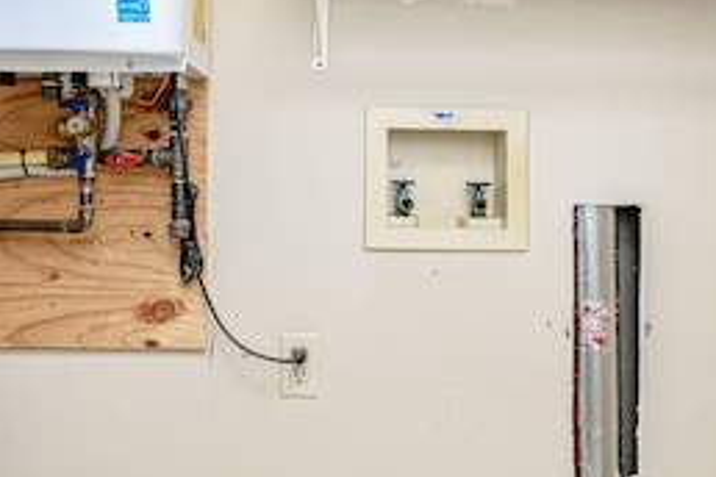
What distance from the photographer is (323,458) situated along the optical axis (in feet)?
4.43

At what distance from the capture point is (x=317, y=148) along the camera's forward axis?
1.32m

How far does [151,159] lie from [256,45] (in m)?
0.25

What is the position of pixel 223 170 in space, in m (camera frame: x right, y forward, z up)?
(-0.21, 1.32, 0.11)

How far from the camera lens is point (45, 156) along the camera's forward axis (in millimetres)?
1260

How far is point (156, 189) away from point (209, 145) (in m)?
0.11

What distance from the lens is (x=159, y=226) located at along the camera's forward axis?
51.8 inches

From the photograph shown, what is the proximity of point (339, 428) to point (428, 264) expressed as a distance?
299mm

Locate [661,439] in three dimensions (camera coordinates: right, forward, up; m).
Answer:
(0.50, 1.33, -0.32)

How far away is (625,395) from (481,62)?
58cm

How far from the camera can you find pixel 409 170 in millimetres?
1344

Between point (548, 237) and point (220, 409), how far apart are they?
0.60 m

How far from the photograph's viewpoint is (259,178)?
4.34 feet

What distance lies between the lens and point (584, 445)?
1.32 metres

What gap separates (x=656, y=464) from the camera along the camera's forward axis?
1337 millimetres

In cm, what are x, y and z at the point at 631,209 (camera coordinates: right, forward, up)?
(44, 130, 5)

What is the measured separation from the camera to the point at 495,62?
130cm

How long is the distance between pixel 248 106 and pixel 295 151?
105mm
